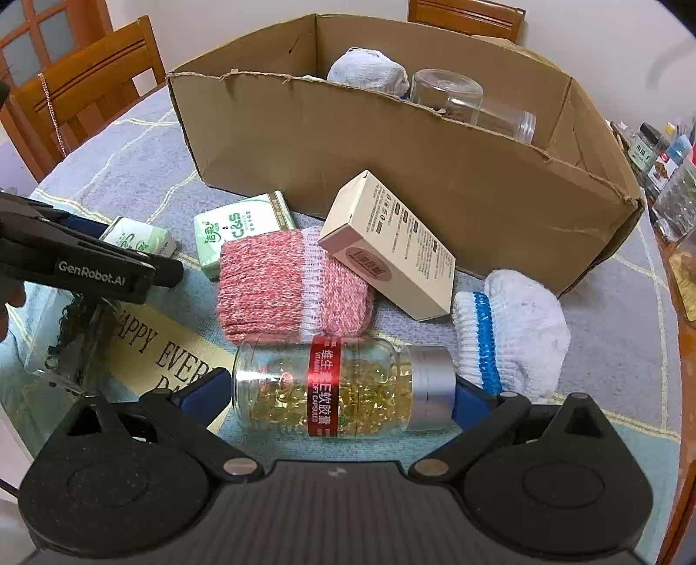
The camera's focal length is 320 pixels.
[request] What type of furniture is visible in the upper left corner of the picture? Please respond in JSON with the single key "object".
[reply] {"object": "wooden chair"}
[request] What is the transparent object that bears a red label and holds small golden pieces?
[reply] It is a clear bottle of softgel capsules with a silver-coloured lid.
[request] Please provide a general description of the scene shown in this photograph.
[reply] A dark robotic gripper is positioned around a clear container with a metallic lid on a table covered by a patterned cloth. Several small items, including folded textiles and small boxes, lie nearby, and a large open carton stands behind them. Wooden chairs are visible in the background.
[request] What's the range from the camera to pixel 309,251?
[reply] 16.3cm
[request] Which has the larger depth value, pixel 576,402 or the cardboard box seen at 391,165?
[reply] the cardboard box seen at 391,165
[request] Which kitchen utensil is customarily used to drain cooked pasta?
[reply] A colander.
